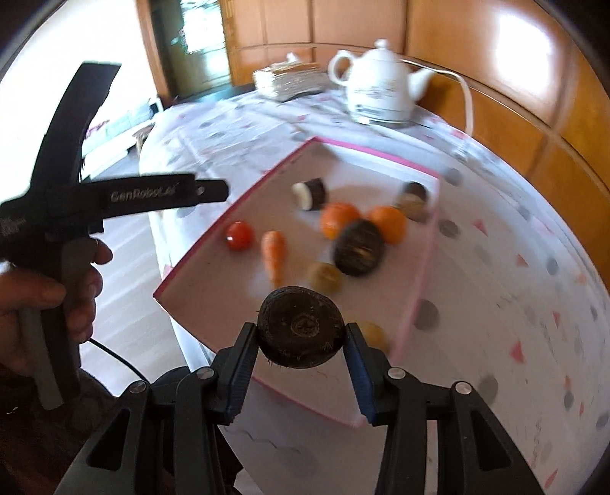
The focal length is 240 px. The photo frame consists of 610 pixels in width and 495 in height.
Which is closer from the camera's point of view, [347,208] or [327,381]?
[327,381]

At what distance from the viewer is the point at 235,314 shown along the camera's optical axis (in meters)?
0.19

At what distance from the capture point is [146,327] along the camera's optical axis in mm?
713

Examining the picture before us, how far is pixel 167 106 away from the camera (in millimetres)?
1677

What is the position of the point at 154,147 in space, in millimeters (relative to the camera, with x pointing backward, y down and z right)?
(-422, -279, -342)

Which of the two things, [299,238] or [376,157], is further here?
[376,157]

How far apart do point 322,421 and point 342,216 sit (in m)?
0.17

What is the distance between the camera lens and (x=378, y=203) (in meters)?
0.25

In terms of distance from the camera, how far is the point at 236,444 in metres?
0.14

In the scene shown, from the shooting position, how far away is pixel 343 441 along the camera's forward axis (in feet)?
0.42

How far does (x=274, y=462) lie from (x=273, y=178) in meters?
0.28

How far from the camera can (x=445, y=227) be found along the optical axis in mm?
232

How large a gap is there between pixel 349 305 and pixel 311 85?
2.066 ft

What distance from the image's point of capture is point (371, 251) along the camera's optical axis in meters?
0.18

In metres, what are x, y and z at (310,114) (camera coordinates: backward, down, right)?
(-0.422, -0.322, 0.023)

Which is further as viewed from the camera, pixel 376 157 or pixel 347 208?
pixel 376 157

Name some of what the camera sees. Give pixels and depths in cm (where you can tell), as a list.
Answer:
- tomato (239, 235): 20.6 cm
- desk (514, 266)
- carrot (275, 253): 19.8 cm
- pink-rimmed tray (387, 292): 19.0 cm
- yellowish fruit (376, 333): 15.1 cm
- dark round fruit (300, 327): 10.3 cm

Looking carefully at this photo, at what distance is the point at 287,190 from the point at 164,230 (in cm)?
17.7
